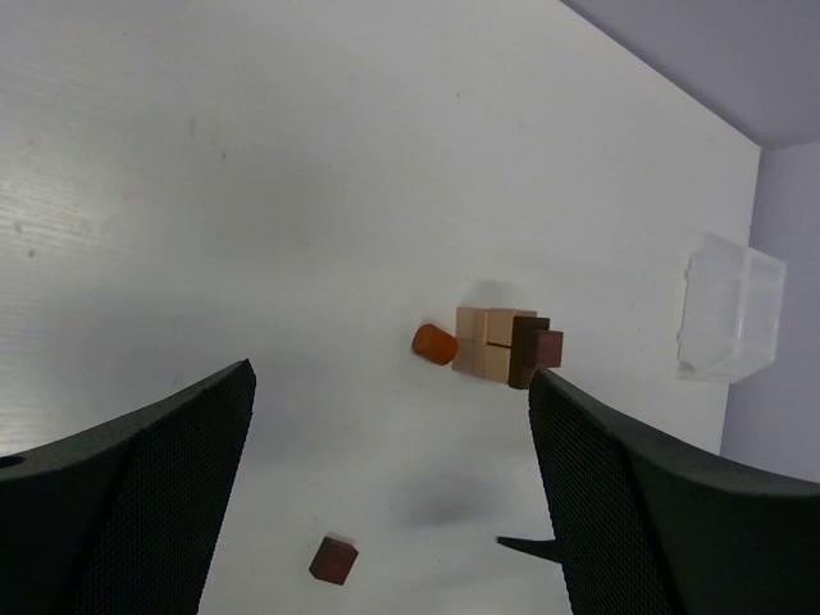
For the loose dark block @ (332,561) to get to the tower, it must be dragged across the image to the right.
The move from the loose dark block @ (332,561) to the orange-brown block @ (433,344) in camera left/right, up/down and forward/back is 8.5 cm right, 17.8 cm up and 2.3 cm forward.
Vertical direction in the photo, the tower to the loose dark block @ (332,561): down.
